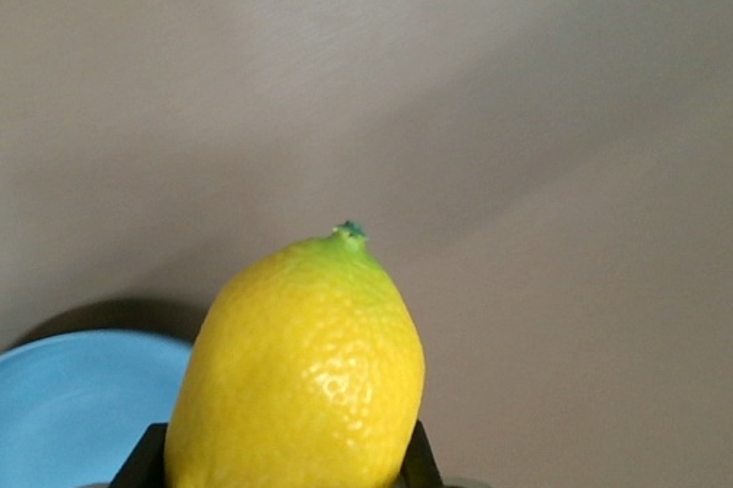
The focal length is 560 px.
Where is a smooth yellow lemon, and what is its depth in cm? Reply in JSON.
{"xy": [297, 411], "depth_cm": 11.8}
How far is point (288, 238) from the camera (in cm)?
31.0
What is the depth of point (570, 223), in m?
0.334
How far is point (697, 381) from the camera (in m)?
0.375
